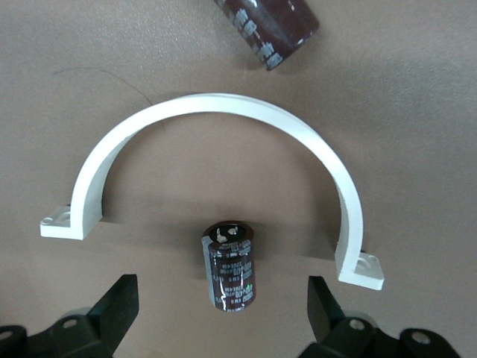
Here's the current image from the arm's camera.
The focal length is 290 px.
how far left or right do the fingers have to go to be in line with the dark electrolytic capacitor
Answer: 5 millimeters to the right
